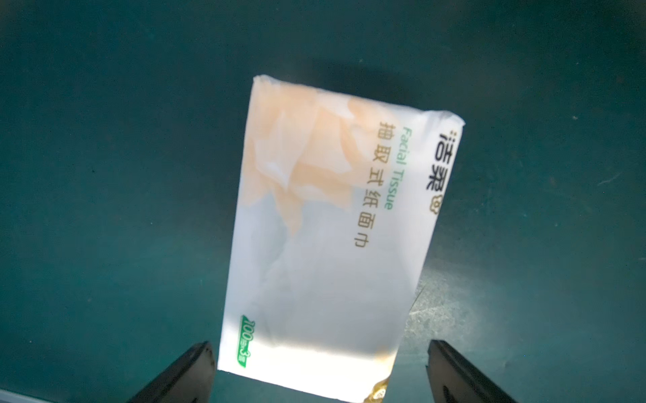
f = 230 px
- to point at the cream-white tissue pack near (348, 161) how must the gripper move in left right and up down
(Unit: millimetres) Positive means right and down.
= 11, -64
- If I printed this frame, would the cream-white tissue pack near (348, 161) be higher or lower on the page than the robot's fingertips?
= Higher
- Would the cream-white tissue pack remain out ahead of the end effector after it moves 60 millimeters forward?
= No
